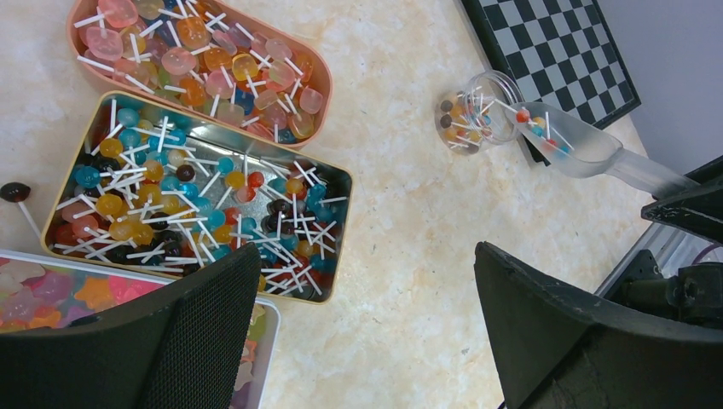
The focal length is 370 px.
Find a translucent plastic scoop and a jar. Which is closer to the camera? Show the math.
Translucent plastic scoop: pixel (583, 151), depth: about 36.3 cm
Jar: pixel (475, 128), depth: about 43.0 cm
Comparison: 36.3 < 43.0
Answer: translucent plastic scoop
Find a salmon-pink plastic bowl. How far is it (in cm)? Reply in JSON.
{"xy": [107, 84], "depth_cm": 25.3}
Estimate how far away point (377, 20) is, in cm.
42.7
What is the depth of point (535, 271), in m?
0.109
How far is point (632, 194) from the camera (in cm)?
62.0
